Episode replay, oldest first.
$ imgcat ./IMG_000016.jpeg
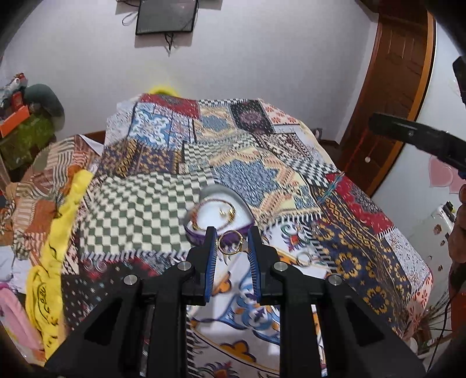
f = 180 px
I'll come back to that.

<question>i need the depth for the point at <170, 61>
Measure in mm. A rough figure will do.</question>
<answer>About 992 mm</answer>
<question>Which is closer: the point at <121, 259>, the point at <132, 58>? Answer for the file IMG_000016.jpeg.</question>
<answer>The point at <121, 259></answer>
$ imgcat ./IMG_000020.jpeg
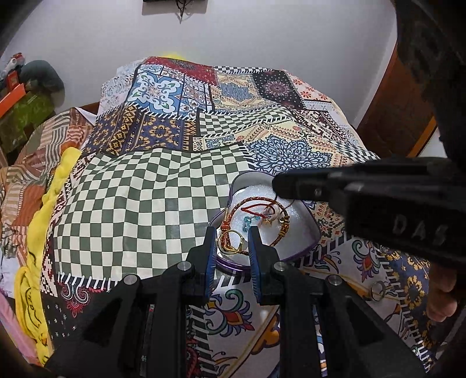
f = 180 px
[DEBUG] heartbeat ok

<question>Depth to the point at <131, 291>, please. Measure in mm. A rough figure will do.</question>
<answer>About 56 mm</answer>
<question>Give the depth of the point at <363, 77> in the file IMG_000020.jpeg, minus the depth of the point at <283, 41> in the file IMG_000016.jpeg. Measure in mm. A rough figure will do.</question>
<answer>185 mm</answer>
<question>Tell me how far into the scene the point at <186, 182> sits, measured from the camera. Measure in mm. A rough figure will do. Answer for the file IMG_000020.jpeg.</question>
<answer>About 202 mm</answer>
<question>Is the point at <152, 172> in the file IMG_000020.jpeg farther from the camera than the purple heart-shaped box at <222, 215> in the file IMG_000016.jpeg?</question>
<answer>No</answer>
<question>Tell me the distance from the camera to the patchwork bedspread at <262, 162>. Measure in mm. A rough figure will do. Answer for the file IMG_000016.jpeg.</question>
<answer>About 394 mm</answer>
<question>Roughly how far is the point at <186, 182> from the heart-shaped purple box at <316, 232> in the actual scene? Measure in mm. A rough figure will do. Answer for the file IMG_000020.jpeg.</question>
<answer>About 148 mm</answer>
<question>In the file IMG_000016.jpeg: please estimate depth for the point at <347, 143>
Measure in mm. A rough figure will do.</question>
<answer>About 1838 mm</answer>
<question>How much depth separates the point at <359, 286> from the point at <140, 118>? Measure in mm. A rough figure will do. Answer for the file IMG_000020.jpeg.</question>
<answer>About 176 mm</answer>
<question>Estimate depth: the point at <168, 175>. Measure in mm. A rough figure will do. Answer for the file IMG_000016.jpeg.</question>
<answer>About 364 mm</answer>
